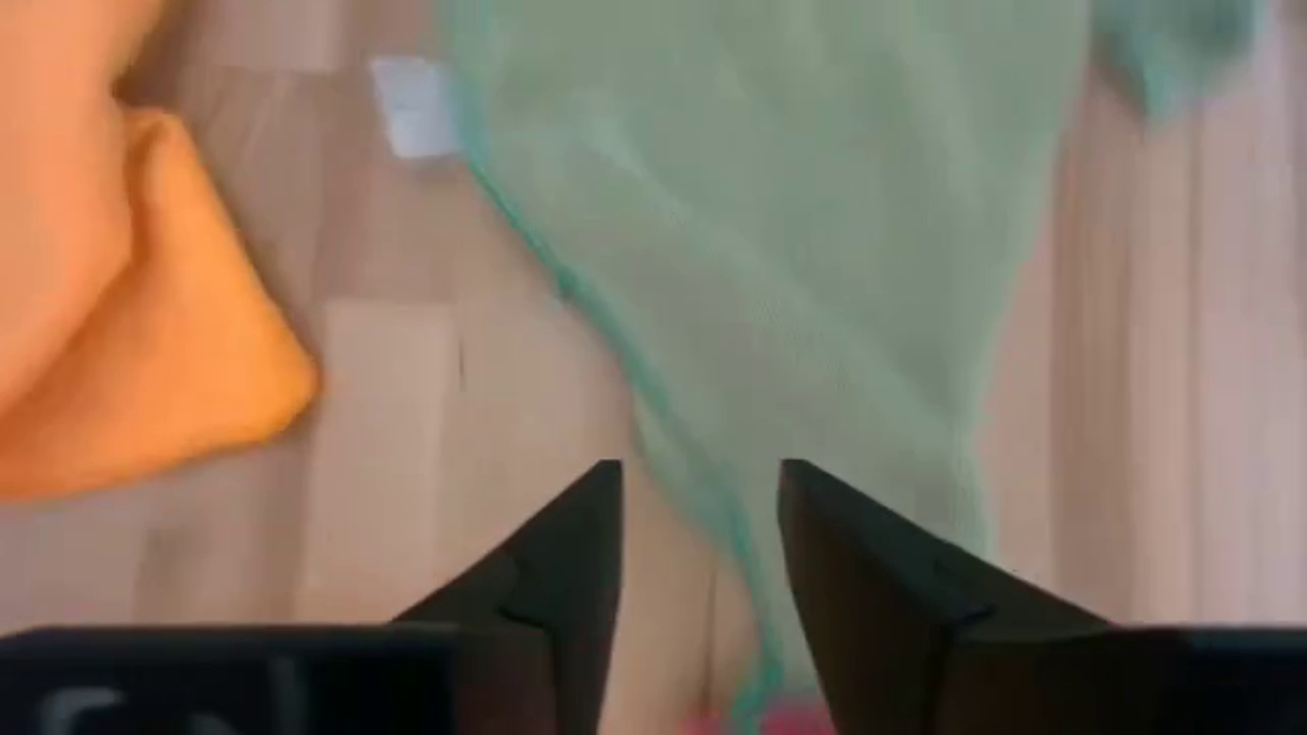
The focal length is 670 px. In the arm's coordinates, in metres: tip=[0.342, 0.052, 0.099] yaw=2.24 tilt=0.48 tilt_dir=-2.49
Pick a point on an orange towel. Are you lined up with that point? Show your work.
Orange towel: at (156, 368)
Where the gripper would land: (682, 469)
Gap right in the image ≈ -0.164 m
Gap up in the image ≈ 0.031 m
Image right, in the arm's axes = (cos(yaw), sin(yaw)) = (cos(2.24), sin(2.24)) = (-0.620, 0.784)
Image up, in the arm's axes = (-sin(yaw), cos(yaw)) = (-0.784, -0.620)
Move = gap right * image right + gap up * image up = -0.164 * (-0.620, 0.784) + 0.031 * (-0.784, -0.620) = (0.077, -0.148) m
Target = tip + move = (0.342, 0.052) + (0.077, -0.148) = (0.419, -0.096) m
Distance to move = sqrt(0.077^2 + (-0.148)^2) = 0.167 m
Lined up (within 0.02 m)? 0.167 >= 0.02, so no
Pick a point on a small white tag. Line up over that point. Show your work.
Small white tag: at (411, 80)
Where the gripper would land: (682, 469)
Gap right in the image ≈ -0.092 m
Gap up in the image ≈ 0.133 m
Image right, in the arm's axes = (cos(yaw), sin(yaw)) = (cos(2.24), sin(2.24)) = (-0.620, 0.784)
Image up, in the arm's axes = (-sin(yaw), cos(yaw)) = (-0.784, -0.620)
Move = gap right * image right + gap up * image up = -0.092 * (-0.620, 0.784) + 0.133 * (-0.784, -0.620) = (-0.047, -0.155) m
Target = tip + move = (0.342, 0.052) + (-0.047, -0.155) = (0.295, -0.103) m
Distance to move = sqrt((-0.047)^2 + (-0.155)^2) = 0.162 m
Already lined up (within 0.02 m)? 0.162 >= 0.02, so no
